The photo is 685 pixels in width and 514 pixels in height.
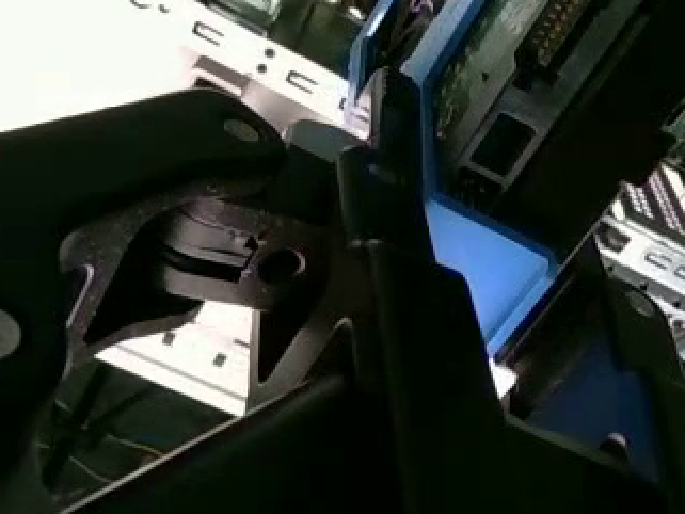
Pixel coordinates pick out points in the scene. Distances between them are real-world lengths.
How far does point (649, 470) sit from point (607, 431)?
0.044 ft

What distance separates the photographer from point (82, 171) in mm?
91

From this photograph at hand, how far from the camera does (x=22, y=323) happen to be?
0.07 meters

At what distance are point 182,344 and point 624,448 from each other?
1.779 feet

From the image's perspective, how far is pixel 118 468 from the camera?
5.960ft

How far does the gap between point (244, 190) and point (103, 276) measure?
2.1 cm

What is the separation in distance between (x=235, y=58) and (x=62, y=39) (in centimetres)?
23.1

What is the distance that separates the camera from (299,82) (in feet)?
1.03

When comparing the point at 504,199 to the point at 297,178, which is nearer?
the point at 297,178

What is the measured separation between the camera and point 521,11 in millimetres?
138

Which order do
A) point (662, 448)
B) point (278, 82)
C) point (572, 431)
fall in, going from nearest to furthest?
point (662, 448) → point (572, 431) → point (278, 82)

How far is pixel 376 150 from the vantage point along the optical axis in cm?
12.4

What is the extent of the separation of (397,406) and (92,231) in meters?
0.04

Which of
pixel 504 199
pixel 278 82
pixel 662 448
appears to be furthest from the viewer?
pixel 278 82

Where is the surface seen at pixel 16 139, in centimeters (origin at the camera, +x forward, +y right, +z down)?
(9.2, -3.4, -1.2)

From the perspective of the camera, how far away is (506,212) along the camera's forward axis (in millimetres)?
138

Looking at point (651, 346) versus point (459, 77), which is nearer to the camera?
point (651, 346)

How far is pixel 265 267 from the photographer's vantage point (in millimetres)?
113

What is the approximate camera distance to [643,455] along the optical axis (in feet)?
0.31

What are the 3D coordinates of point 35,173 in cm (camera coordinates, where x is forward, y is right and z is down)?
(8.8, -3.1, -0.9)

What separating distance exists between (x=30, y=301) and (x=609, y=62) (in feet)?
0.29

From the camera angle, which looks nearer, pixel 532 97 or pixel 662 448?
pixel 662 448

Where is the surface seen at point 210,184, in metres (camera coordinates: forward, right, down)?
(0.103, -0.016, -0.009)
